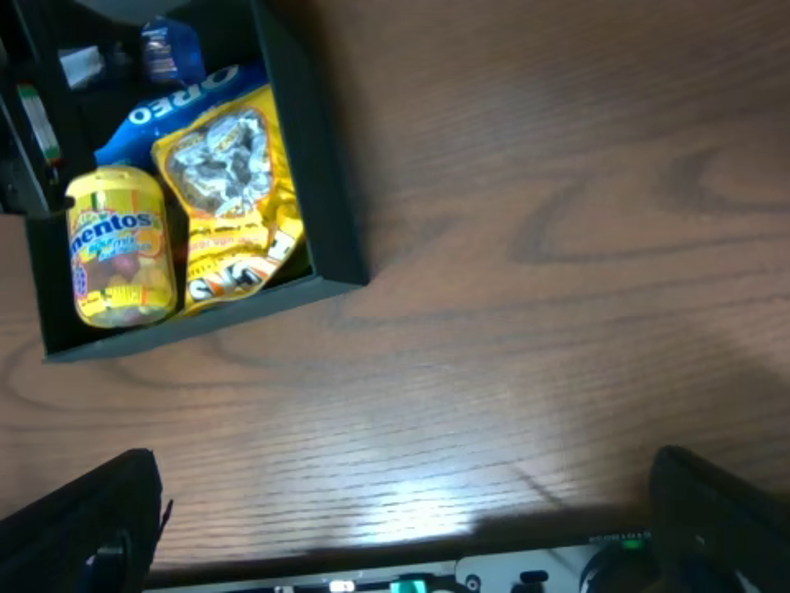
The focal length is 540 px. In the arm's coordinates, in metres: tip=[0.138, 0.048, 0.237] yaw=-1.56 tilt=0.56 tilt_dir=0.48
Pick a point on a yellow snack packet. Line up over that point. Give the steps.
Yellow snack packet: at (221, 158)
Going straight down, the gripper lands at: (507, 377)
Offset right in the picture: about -0.170 m
Offset up in the picture: about 0.135 m
Picture right, in the arm's axes = (cos(yaw), sin(yaw)) = (cos(-1.56), sin(-1.56)) = (0.011, -1.000)
Picture up, in the arm's axes = (-sin(yaw), cos(yaw)) = (1.000, 0.011)
Move = offset right * picture right + offset up * picture up = -0.170 * (0.011, -1.000) + 0.135 * (1.000, 0.011) = (0.133, 0.171) m
Goal = tip + move = (0.138, 0.048) + (0.133, 0.171) = (0.271, 0.219) m
Length of the move = sqrt(0.133^2 + 0.171^2) = 0.217 m
Already lined up (within 0.02 m)? 0.217 >= 0.02, so no
